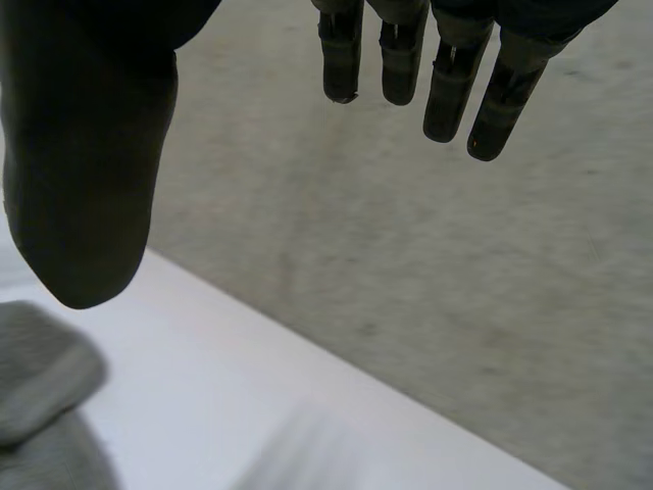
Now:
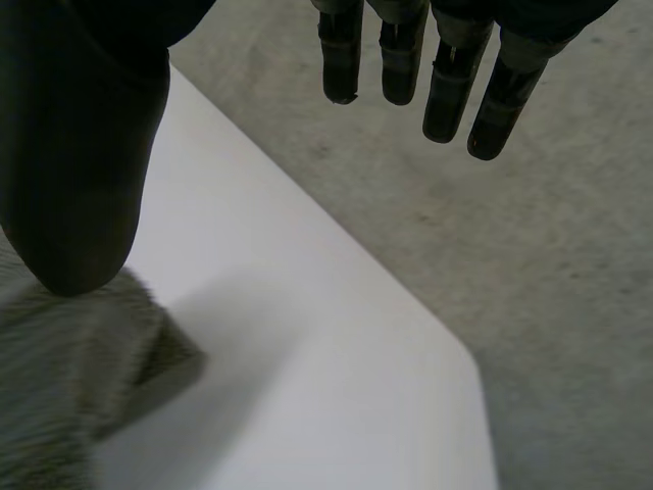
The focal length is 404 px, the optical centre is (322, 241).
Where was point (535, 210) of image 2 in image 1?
[602, 335]
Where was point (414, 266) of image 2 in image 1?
[499, 422]
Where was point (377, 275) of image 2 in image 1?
[465, 447]
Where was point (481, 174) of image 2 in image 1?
[532, 313]
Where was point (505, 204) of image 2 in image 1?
[569, 336]
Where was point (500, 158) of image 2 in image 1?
[545, 294]
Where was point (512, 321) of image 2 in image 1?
[633, 459]
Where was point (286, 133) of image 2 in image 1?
[330, 321]
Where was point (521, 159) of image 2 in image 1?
[567, 290]
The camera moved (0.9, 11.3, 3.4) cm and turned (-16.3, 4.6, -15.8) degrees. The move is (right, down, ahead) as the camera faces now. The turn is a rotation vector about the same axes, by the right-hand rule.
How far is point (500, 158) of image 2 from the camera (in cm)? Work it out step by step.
Match in image 1: (545, 294)
Lens distortion: small
Without the rotation = (545, 294) rotated by (16.3, -4.6, 15.8) degrees = (495, 232)
Shift in y = 232 - 158 = 74 px
Pixels from centre = 232 - 241 = -9 px
Depth = (focal length × move down - pixels from centre × move ahead) / shift = (404 × 11.3 - (-9) × 3.4) / 74 = (4565.2 - (-30.6)) / 74 = 4595.8 / 74 = 62.1 cm
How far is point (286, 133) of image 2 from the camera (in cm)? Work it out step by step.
Match in image 1: (330, 321)
Lens distortion: small
Without the rotation = (330, 321) rotated by (16.3, -4.6, 15.8) degrees = (292, 201)
Shift in y = 201 - 133 = 68 px
Pixels from centre = 201 - 241 = -40 px
Depth = (focal length × move down - pixels from centre × move ahead) / shift = (404 × 11.3 - (-40) × 3.4) / 68 = (4565.2 - (-136)) / 68 = 4701.2 / 68 = 69.1 cm
